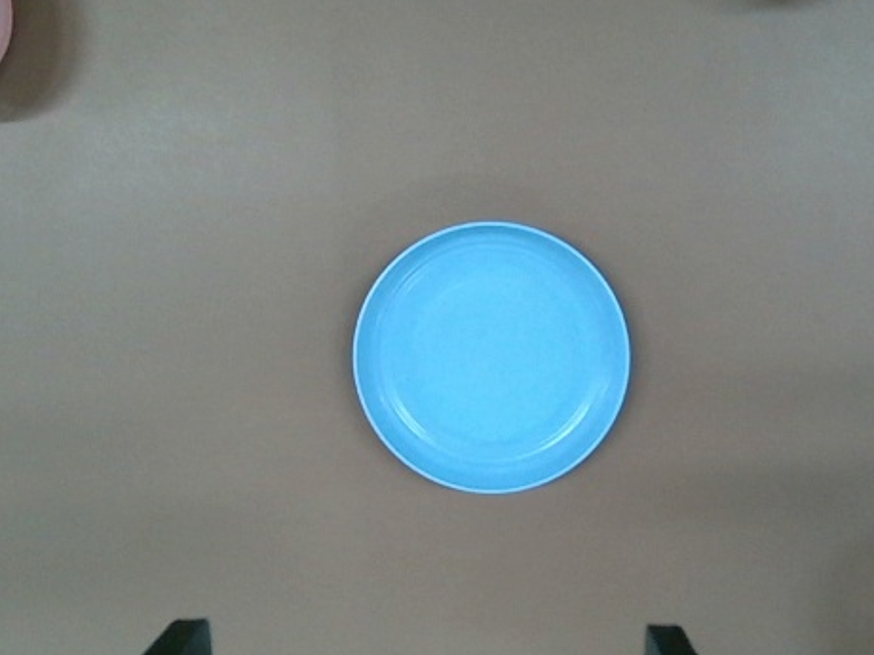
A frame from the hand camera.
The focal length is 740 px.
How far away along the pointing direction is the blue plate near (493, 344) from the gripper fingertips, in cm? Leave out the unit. 38.4
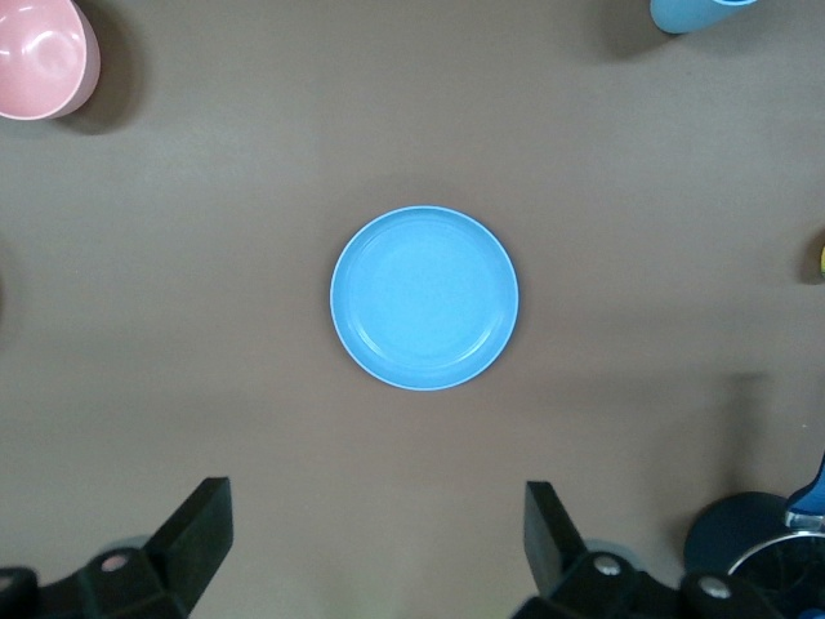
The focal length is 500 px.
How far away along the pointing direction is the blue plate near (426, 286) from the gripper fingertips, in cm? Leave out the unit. 38.2
